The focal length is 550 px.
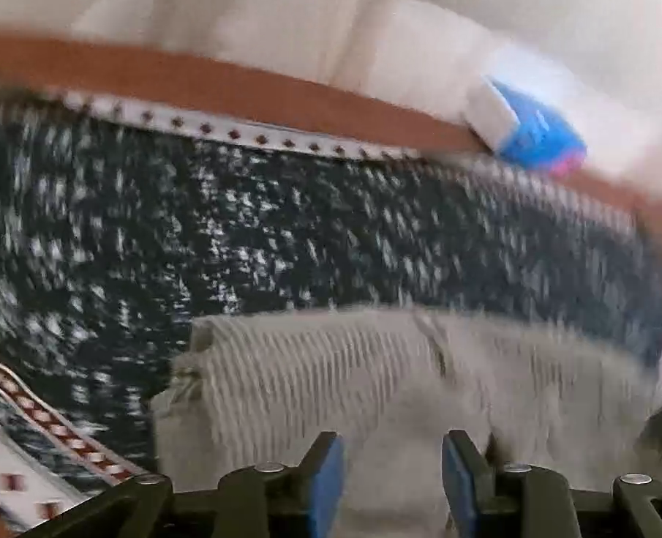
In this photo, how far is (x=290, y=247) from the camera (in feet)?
1.135

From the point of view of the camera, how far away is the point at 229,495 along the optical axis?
3.44 inches

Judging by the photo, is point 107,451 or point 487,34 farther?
point 487,34

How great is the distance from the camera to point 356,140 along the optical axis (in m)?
0.455

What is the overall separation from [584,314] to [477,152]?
210 millimetres

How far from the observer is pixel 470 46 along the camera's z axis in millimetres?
552

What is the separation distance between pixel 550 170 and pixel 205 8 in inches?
16.85

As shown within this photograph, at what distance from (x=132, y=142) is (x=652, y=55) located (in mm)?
632

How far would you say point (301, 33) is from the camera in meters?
0.498

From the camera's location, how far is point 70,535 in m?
0.073

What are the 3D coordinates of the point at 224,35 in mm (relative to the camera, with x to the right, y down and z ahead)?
(-104, -221, 479)

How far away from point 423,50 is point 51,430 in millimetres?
502

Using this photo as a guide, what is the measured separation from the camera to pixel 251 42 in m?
0.492

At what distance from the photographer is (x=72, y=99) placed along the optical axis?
351mm

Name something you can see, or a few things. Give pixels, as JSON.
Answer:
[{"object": "grey striped cotton garment", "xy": [345, 380]}]

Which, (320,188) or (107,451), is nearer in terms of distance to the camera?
(107,451)

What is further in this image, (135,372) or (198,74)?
(198,74)

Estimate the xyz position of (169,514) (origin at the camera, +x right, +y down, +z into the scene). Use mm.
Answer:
(-29, 42, 85)
